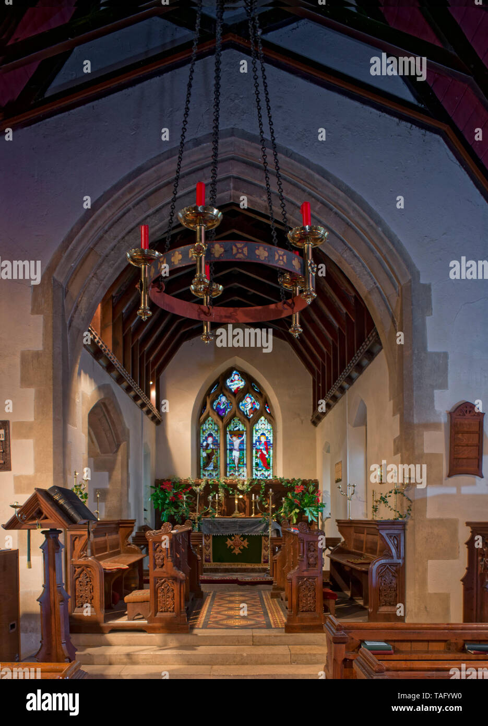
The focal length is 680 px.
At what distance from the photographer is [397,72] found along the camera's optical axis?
22.4 ft

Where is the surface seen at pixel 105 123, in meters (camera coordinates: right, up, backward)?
(-1.41, 2.42, -6.88)

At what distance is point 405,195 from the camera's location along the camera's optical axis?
6770mm

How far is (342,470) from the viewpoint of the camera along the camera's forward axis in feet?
36.7

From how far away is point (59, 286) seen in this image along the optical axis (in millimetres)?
6629

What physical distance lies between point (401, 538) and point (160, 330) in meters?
7.59

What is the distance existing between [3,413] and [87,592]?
1.82 metres

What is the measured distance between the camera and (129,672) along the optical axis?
518 cm

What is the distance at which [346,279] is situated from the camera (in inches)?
359

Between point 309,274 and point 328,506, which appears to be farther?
point 328,506

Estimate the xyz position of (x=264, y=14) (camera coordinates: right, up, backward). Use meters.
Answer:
(0.21, 3.50, -6.84)

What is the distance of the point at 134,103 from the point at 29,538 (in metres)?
4.54

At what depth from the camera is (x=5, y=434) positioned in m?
6.29

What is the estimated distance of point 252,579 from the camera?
983cm

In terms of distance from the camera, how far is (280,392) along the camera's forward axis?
15.0 meters

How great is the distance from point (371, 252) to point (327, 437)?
22.7 ft

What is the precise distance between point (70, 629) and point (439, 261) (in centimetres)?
483

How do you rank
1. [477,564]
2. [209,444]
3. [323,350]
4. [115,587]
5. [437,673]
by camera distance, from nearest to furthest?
[437,673], [477,564], [115,587], [323,350], [209,444]

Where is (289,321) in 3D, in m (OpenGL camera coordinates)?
(0.91, 0.82, -13.67)

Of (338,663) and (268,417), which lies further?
(268,417)

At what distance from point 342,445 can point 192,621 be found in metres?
5.24

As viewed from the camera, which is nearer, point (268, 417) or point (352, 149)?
point (352, 149)

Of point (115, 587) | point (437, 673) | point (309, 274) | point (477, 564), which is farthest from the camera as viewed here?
point (115, 587)
